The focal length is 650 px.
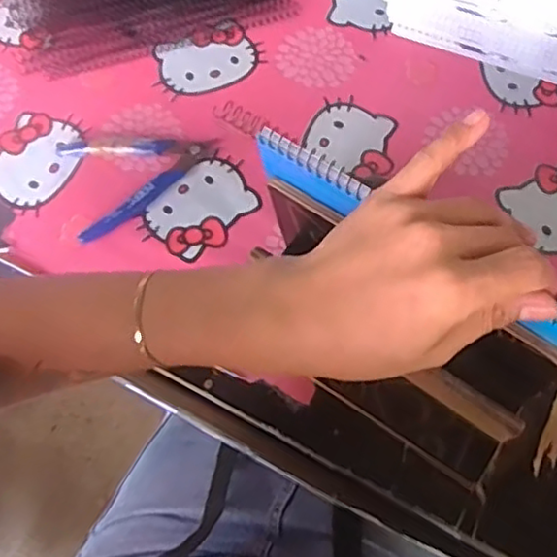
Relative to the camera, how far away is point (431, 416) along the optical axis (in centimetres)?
43.5

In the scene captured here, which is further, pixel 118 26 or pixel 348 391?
pixel 118 26

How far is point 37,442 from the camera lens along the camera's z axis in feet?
4.646

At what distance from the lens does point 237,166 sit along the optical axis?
52.0cm

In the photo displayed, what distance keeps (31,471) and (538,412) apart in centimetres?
120.7

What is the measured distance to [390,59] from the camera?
53.6 cm

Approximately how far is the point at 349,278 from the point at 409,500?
0.681 feet

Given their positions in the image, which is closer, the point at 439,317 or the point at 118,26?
the point at 439,317

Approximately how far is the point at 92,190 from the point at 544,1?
376 millimetres

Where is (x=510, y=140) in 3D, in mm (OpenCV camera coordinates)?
(187, -111, 497)

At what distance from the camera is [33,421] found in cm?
142.9

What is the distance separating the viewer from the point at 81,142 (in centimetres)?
54.8

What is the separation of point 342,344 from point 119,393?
3.990ft

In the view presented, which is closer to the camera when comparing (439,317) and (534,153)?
(439,317)

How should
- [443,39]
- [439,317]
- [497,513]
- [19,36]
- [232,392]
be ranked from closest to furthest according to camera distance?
[439,317], [497,513], [232,392], [443,39], [19,36]

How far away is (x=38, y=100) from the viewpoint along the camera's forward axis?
56.3cm

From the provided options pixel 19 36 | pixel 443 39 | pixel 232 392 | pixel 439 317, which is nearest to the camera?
pixel 439 317

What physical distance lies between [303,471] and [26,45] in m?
0.429

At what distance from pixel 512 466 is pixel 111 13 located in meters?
0.486

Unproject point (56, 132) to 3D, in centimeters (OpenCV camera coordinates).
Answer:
(-18.0, -12.2, 55.2)

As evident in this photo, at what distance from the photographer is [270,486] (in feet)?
2.082

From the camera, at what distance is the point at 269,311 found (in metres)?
0.304

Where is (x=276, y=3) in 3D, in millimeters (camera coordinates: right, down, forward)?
(-2, -246, 560)
